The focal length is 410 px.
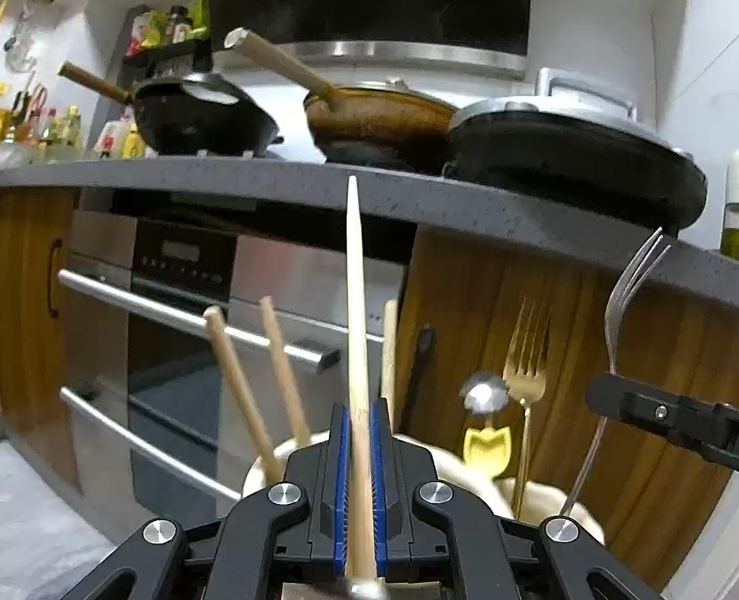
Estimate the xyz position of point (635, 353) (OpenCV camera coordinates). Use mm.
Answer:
(261, 50, 335)

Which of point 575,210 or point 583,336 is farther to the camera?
point 583,336

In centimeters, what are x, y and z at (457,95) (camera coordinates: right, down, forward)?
(21.7, -50.7, 90.0)

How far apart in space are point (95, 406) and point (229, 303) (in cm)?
38.3

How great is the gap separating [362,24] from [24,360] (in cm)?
115.2

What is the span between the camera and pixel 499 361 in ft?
1.242

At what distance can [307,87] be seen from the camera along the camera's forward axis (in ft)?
1.741

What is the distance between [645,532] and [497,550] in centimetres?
46.1

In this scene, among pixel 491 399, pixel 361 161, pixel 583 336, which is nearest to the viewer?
pixel 491 399

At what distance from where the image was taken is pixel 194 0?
99.3cm

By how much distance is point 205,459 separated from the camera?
0.507m

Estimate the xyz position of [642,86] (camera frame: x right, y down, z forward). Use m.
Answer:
(0.687, -0.545, 0.747)

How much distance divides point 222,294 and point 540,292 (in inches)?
13.99

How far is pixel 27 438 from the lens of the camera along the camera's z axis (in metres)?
0.725

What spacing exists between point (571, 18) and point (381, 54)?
0.524m

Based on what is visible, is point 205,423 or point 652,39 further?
point 652,39

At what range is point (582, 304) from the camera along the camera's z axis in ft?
1.145

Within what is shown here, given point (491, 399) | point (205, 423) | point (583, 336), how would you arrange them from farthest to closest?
1. point (205, 423)
2. point (583, 336)
3. point (491, 399)

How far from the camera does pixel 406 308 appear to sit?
40.2cm

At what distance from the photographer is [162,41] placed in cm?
101.8

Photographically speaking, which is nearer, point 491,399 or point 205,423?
point 491,399

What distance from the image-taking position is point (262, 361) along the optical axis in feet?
1.498

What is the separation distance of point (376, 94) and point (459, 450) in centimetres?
50.5
